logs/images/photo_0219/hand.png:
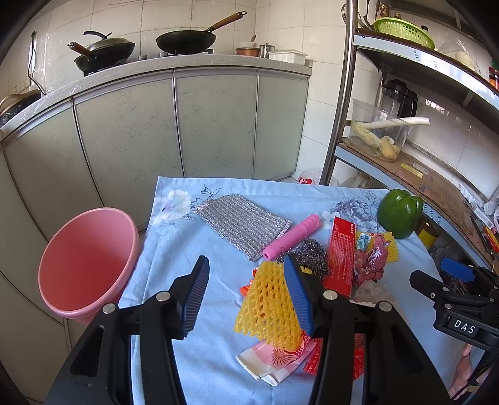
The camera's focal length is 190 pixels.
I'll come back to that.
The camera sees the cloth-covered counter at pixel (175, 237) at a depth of 265 millimetres.
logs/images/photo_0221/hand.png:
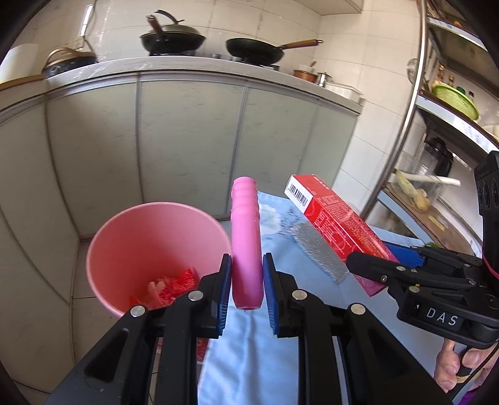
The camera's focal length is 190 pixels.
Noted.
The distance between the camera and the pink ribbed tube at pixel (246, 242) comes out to 131 millimetres.
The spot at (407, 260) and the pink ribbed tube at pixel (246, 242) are 150 millimetres apart.
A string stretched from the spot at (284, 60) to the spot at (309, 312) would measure 1544 millimetres.
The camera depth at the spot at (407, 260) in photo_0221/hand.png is 126 millimetres.
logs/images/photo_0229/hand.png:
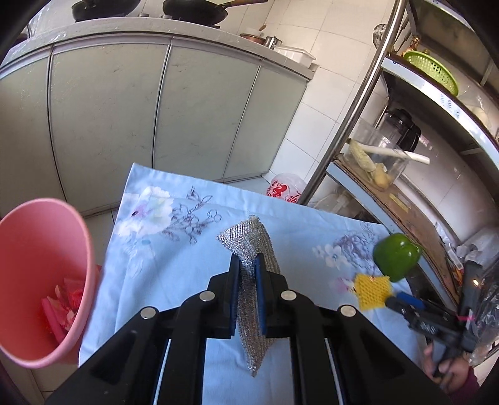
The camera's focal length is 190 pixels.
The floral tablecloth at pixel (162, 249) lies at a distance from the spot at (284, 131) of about 1076 millimetres.
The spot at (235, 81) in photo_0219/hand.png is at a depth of 704 millimetres.
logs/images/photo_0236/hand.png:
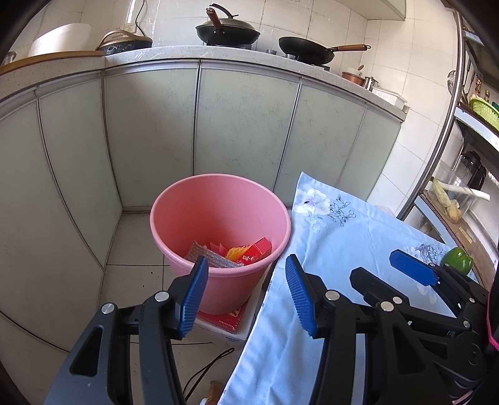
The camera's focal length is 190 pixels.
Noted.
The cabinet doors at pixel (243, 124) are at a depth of 713 millimetres.
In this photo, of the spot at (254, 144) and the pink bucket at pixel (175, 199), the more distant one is the spot at (254, 144).
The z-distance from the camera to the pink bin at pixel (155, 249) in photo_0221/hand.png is 359 millimetres.
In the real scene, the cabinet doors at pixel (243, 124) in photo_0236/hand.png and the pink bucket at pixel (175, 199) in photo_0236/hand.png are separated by 512 millimetres, point to point.
